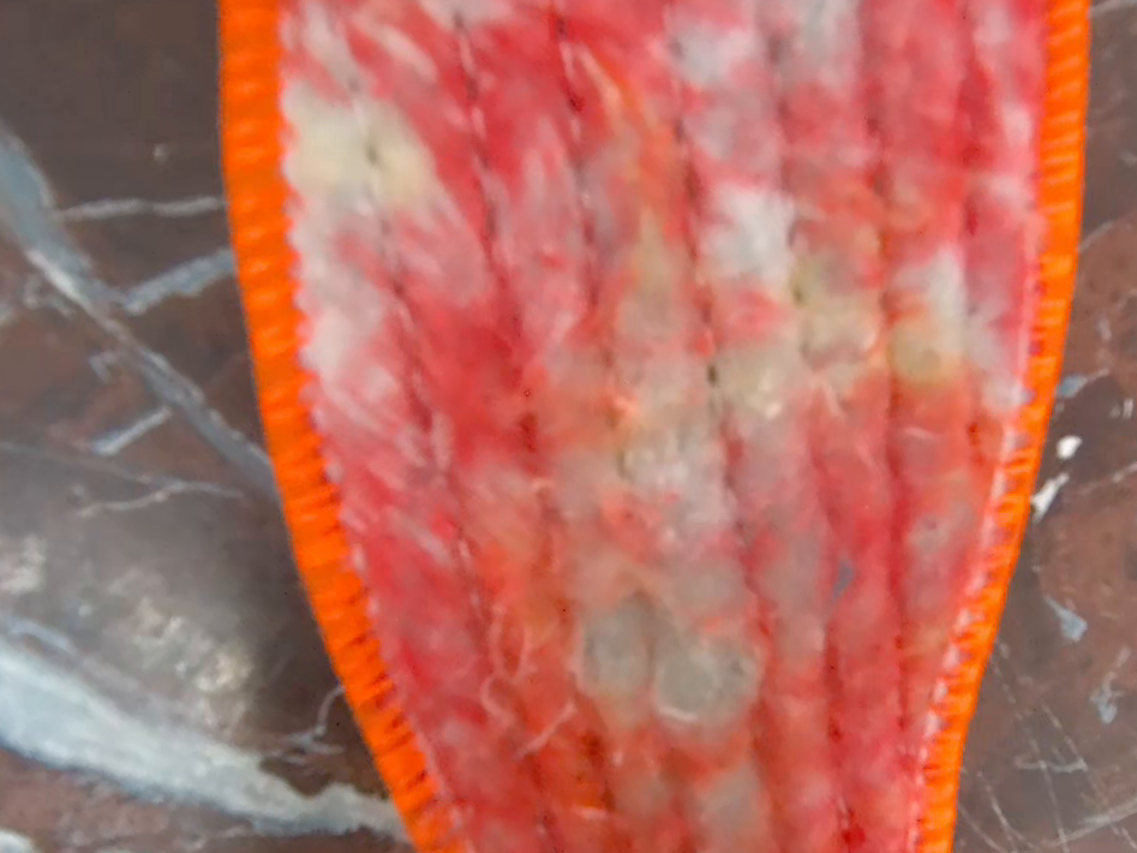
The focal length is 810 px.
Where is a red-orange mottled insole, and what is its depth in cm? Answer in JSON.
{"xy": [657, 82], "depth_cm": 6.6}
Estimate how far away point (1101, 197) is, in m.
0.083
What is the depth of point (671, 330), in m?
0.071
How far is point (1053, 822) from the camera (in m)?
0.107
